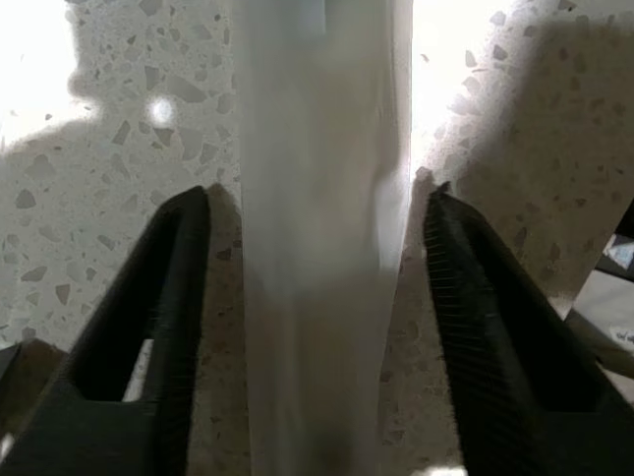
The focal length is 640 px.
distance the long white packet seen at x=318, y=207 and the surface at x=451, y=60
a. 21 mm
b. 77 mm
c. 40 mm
c
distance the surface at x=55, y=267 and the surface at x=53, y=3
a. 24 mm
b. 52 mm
b
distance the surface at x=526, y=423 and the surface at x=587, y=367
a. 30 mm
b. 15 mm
b
